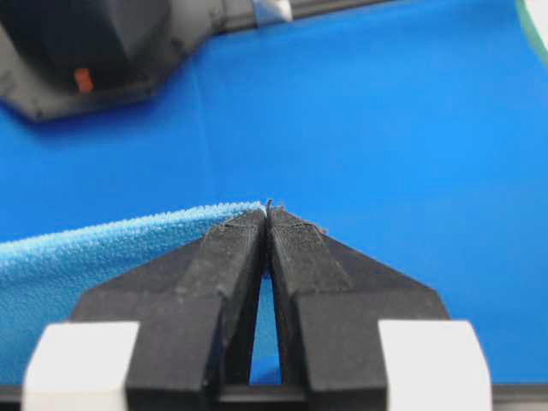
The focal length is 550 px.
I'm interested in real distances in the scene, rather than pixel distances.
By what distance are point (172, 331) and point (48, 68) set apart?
32.4 centimetres

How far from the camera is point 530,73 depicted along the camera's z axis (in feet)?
1.114

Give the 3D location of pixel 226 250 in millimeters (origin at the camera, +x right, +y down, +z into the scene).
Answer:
(-8, 11, 118)

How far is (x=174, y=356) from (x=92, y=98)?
0.301 meters

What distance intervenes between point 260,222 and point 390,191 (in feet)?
0.569

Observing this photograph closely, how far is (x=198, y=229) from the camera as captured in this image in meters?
0.160

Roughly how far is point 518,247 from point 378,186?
80 millimetres

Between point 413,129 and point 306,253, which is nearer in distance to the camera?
point 306,253

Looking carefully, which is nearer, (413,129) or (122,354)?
(122,354)

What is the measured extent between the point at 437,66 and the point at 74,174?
23.3 centimetres

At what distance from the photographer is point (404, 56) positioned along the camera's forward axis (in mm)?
348

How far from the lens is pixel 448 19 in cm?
36.1

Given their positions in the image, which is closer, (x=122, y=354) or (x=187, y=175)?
(x=122, y=354)

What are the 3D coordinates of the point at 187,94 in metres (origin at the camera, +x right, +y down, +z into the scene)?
(-0.049, -0.068, 0.346)

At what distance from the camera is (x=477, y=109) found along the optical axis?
328 millimetres

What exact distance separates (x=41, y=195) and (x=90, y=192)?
0.096 ft

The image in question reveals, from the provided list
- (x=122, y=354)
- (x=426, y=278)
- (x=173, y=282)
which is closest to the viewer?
(x=122, y=354)

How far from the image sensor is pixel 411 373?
0.070 m

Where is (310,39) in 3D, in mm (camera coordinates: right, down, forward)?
(30, -107, 359)

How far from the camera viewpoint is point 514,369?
10.11 inches

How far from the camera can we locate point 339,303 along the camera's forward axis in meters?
0.090

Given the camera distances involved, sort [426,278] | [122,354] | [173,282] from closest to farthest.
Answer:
[122,354], [173,282], [426,278]

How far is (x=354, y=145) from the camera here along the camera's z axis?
321 millimetres
